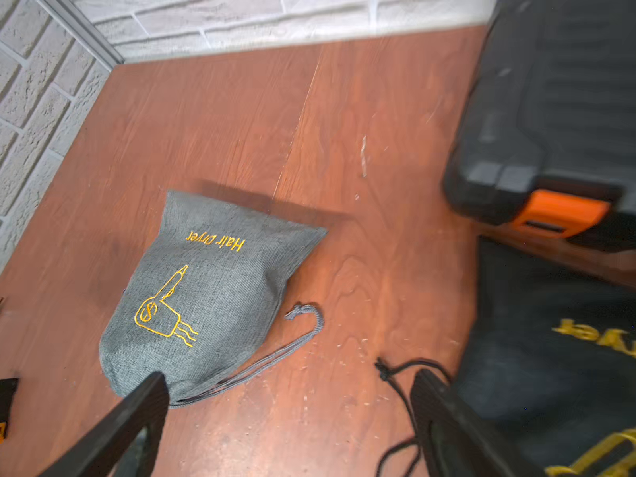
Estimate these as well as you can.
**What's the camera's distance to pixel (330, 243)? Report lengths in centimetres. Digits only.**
30.0

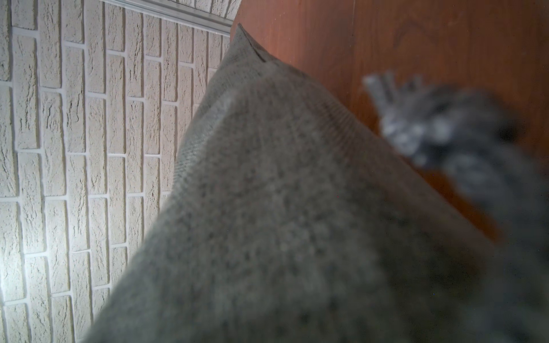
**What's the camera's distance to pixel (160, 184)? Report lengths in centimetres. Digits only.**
61.7

